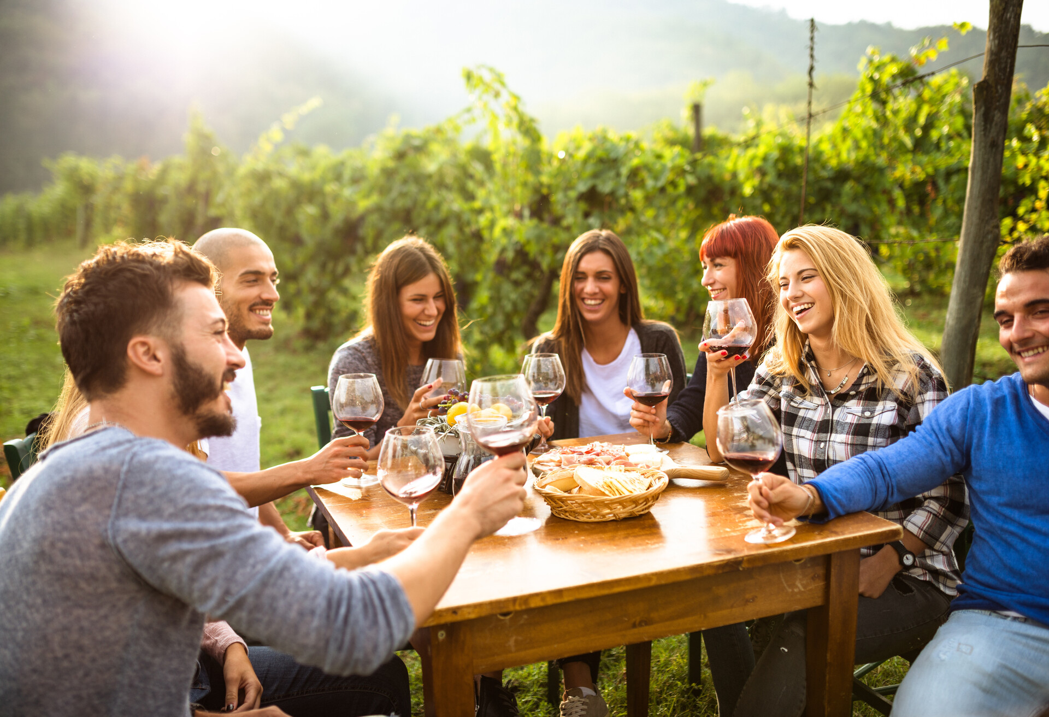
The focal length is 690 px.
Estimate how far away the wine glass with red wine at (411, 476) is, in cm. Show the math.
Edge pixels: (434, 431), (411, 526)
Real size ≈ 21.0 cm
Size in pixels = √((434 - 411)² + (526 - 431)²) = 98 px
Distance = focal length × real size / size in pixels = 690 × 21.0 / 98 = 147.9 cm
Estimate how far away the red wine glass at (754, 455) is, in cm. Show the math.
Edge pixels: (744, 398), (763, 543)
Real size ≈ 33.0 cm
Size in pixels = √((763 - 744)² + (543 - 398)²) = 146 px
Distance = focal length × real size / size in pixels = 690 × 33.0 / 146 = 156.0 cm
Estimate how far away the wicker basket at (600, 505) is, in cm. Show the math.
Edge pixels: (532, 486), (667, 484)
Real size ≈ 33.1 cm
Size in pixels = √((667 - 532)² + (486 - 484)²) = 135 px
Distance = focal length × real size / size in pixels = 690 × 33.1 / 135 = 169.2 cm
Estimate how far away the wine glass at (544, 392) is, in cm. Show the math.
Edge pixels: (526, 355), (546, 447)
Real size ≈ 31.4 cm
Size in pixels = √((546 - 526)² + (447 - 355)²) = 94 px
Distance = focal length × real size / size in pixels = 690 × 31.4 / 94 = 230.5 cm
